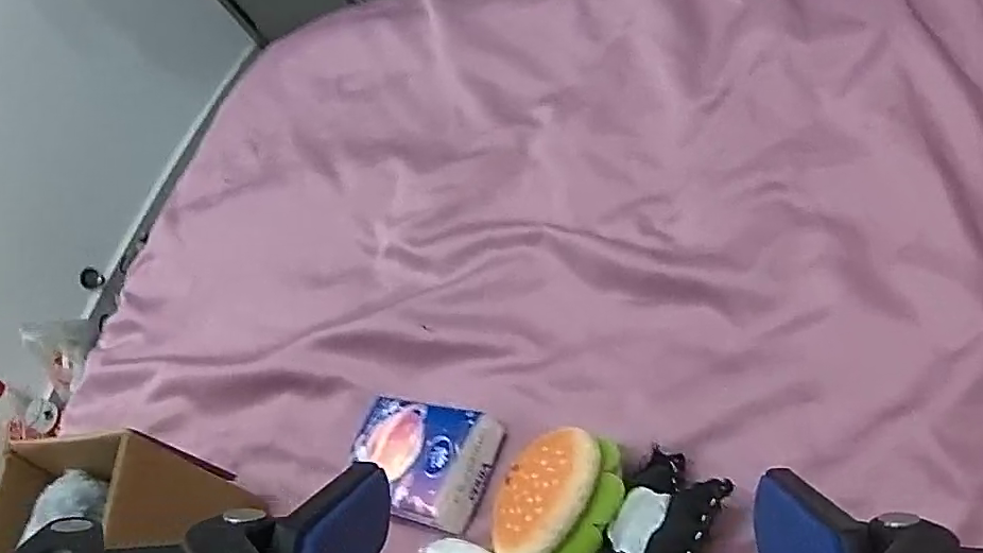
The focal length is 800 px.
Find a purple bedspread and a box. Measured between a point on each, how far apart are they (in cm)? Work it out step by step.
Purple bedspread: pixel (878, 217), depth ≈ 29.3 cm
Box: pixel (436, 456), depth ≈ 31.4 cm
Difference across the image ≈ 19.9 cm
Depth difference = 31.4 - 29.3 = 2.1 cm
Straight-line distance = √(difference across the image² + depth difference²) = √(19.9² + 2.1²) = 20.0 cm
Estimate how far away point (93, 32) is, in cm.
127.8
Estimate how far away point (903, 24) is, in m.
0.321
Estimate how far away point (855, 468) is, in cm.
24.8
